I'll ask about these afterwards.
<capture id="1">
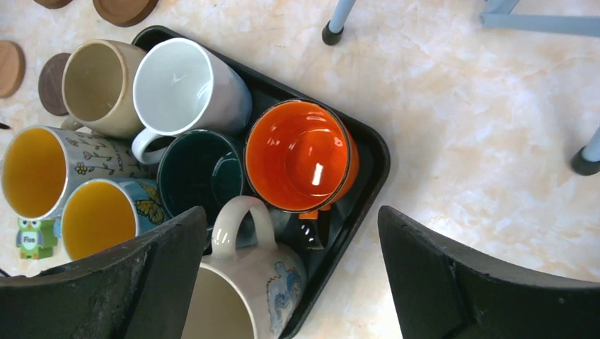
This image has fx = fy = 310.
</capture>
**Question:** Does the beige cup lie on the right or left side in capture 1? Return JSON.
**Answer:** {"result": "left"}

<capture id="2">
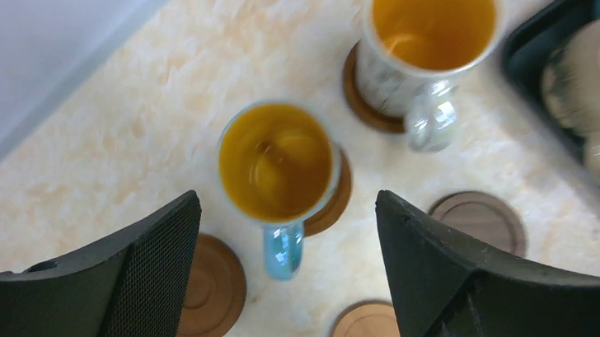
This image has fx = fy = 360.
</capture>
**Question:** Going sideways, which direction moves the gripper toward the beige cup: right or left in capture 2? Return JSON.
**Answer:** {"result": "right"}

